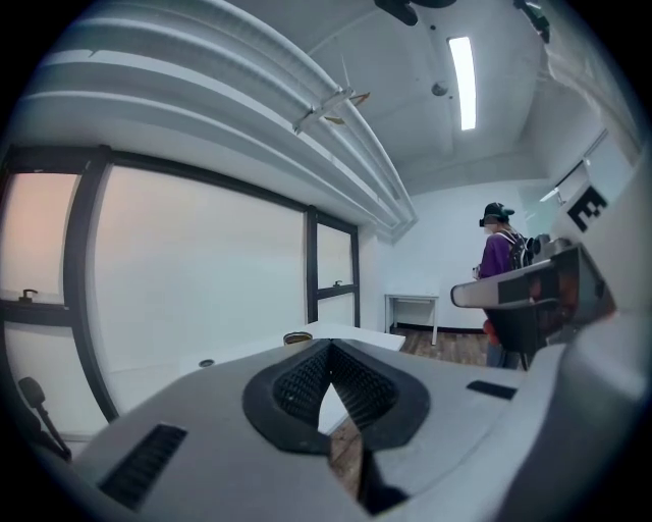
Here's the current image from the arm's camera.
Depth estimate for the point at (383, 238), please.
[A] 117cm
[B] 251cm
[B]
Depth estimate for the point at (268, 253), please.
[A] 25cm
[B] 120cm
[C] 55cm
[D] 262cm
[B]
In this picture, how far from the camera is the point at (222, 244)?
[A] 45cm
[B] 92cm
[B]
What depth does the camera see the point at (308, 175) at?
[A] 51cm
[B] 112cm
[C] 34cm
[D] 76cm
[B]
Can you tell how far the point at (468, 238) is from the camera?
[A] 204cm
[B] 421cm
[A]
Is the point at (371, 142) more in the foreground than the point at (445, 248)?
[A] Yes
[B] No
[A]
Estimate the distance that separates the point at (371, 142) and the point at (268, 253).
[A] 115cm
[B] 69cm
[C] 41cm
[A]
